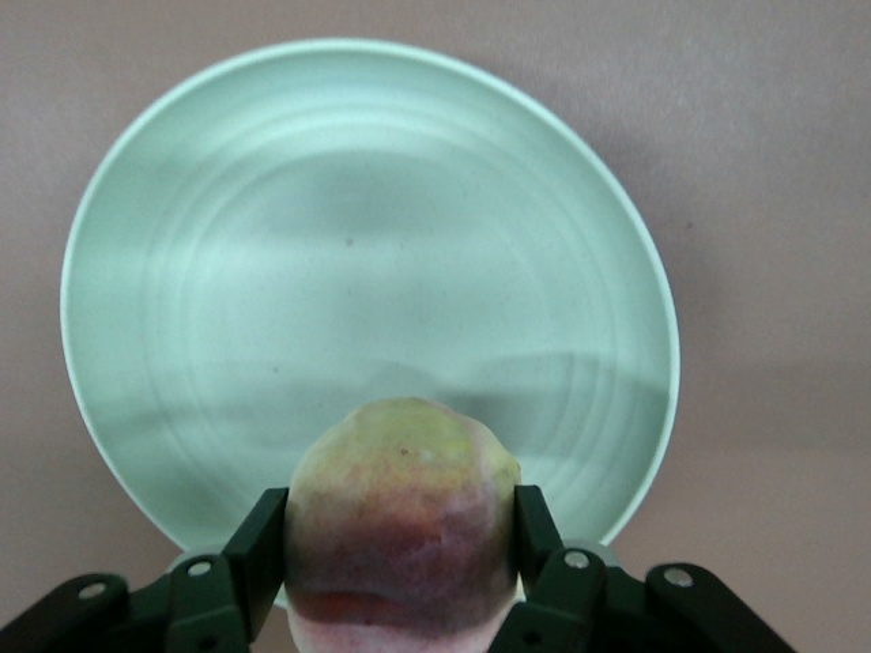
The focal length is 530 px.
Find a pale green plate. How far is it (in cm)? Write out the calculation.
Pixel: (336, 225)
Edge pixels: (62, 297), (667, 287)
Size in the image = sqrt((667 - 62)^2 + (297 - 287)^2) = 605 px
True size ≈ 21.1 cm
Distance = focal length * true size / size in the image = 530 * 21.1 / 605 = 18.5 cm
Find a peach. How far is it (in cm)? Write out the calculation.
Pixel: (400, 502)
Edge pixels: (286, 525), (511, 525)
Size in the image = 511 - 286 = 225 px
True size ≈ 5.8 cm
Distance = focal length * true size / size in the image = 530 * 5.8 / 225 = 13.7 cm
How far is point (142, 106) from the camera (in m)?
0.192
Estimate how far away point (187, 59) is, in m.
0.184
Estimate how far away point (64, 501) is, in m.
0.253
